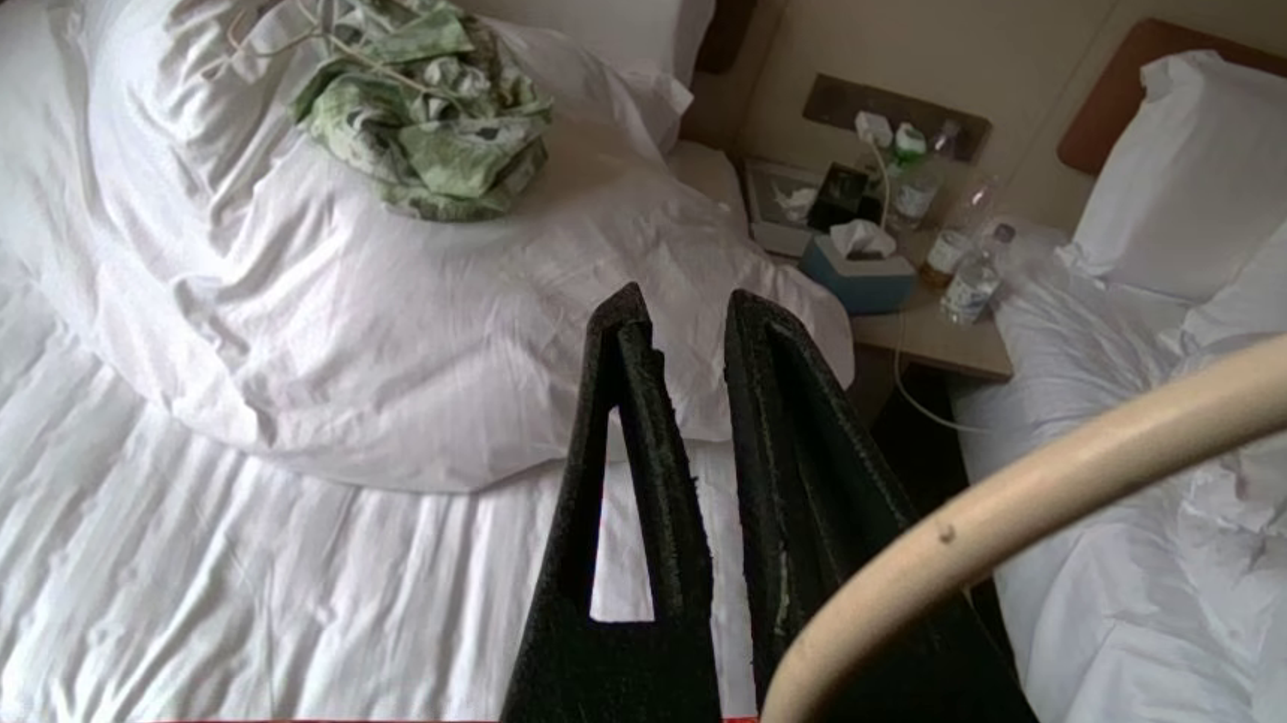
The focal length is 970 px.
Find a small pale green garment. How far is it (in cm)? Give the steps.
Position in the image: (452, 154)
Endpoints: (317, 10), (522, 189)
Size in pixels = sqrt((522 - 317)^2 + (189 - 10)^2) = 272 px
True size ≈ 28.4 cm
Depth = focal length * true size / size in pixels = 970 * 28.4 / 272 = 101.3 cm
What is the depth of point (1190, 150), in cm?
163.8
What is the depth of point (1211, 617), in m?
1.192
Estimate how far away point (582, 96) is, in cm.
135.8
